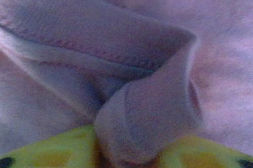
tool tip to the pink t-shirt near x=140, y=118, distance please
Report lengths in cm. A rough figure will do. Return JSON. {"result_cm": 3}
